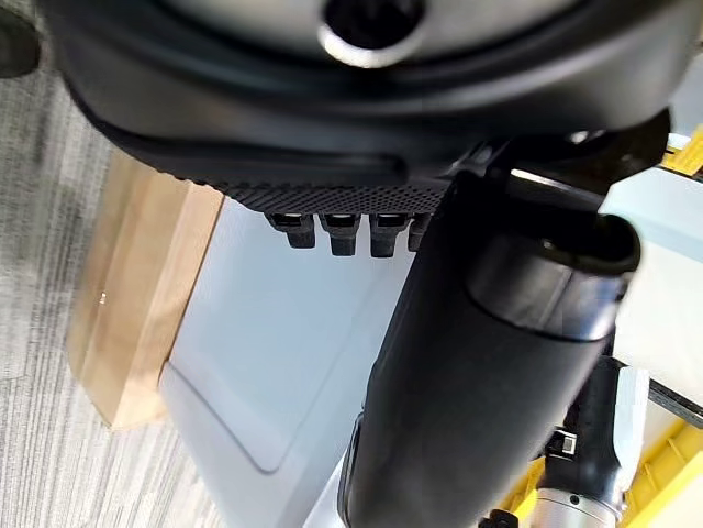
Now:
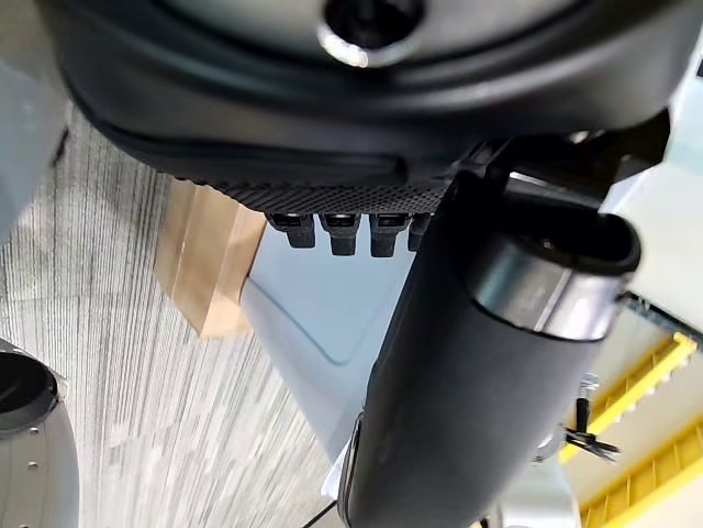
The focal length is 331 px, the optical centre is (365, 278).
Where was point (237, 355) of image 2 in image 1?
[170, 435]
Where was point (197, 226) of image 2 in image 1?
[113, 300]
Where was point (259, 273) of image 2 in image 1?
[180, 356]
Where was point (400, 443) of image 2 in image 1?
on the gripper
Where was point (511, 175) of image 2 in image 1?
moved
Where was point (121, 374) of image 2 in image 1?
[21, 470]
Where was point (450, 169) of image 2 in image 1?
on the gripper
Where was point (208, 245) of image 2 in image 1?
[123, 323]
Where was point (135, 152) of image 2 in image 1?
on the gripper
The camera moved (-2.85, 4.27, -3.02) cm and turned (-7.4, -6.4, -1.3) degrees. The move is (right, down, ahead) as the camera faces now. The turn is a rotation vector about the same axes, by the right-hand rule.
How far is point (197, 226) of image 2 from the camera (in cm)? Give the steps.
Same point in image 1: (113, 300)
Lens distortion: small
Corrected for the turn = (113, 300) rotated by (7.4, 6.4, 1.3) degrees = (167, 252)
Parallax in x = 167 − 197 = -30 px
Pixels from centre = 167 − 365 = -198 px
Depth = (focal length × move right − pixels from centre × move ahead) ÷ parallax = (331 × (-2.85) − (-198) × (-3.02)) ÷ (-30) = (-943.35 − 597.96) ÷ (-30) = -1541.31 ÷ (-30) = 51.4 cm
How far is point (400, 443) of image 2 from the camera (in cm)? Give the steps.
Same point in image 1: it moves with the camera, so can't triangulate
Depth by eye ≈ 8.6 cm
